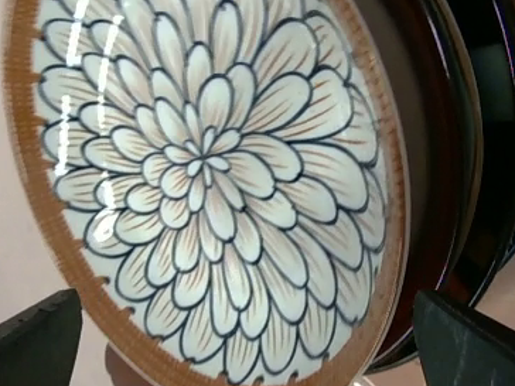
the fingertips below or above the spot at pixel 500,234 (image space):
Below
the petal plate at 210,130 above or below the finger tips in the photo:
Above
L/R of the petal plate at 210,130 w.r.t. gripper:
Left
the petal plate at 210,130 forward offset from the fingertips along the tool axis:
8.7cm
